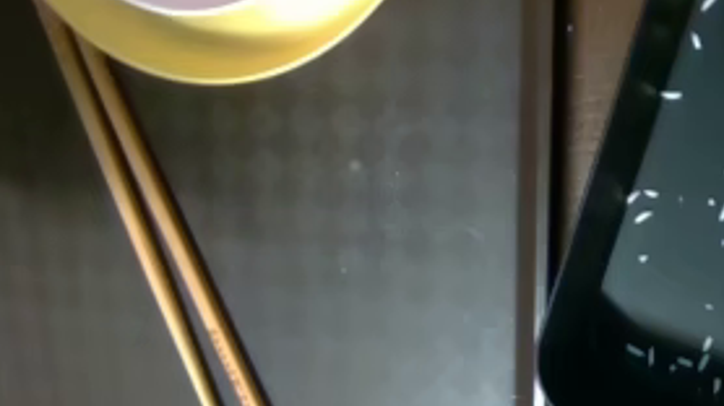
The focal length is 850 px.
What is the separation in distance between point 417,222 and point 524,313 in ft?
0.169

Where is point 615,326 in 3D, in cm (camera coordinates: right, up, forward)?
(8.9, -4.4, 28.6)

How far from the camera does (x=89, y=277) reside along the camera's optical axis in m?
0.386

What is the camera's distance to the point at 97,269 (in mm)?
383

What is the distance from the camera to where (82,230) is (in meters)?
0.383

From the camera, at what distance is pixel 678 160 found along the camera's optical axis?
0.873 ft

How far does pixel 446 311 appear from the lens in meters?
0.315

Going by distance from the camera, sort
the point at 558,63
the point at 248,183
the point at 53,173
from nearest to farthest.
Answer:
the point at 558,63 < the point at 248,183 < the point at 53,173

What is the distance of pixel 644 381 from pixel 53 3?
0.832ft

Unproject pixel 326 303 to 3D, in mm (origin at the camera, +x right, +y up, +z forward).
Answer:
(-12, -39, 338)

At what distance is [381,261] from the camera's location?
12.73 inches

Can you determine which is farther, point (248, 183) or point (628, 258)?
point (248, 183)

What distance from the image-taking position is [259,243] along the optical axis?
0.345 m

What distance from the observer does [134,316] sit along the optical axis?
380mm

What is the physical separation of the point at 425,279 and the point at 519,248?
0.129 ft

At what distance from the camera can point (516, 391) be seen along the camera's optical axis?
30.9 cm

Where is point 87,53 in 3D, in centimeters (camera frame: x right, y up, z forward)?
(-10.3, 5.8, 35.7)

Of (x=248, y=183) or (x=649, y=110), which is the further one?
(x=248, y=183)

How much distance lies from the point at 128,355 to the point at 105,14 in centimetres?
14.3

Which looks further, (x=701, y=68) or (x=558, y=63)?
(x=558, y=63)

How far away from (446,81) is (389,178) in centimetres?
4.2

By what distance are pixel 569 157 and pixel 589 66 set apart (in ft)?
0.104

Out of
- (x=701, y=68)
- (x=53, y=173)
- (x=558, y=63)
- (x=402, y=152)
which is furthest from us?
(x=53, y=173)
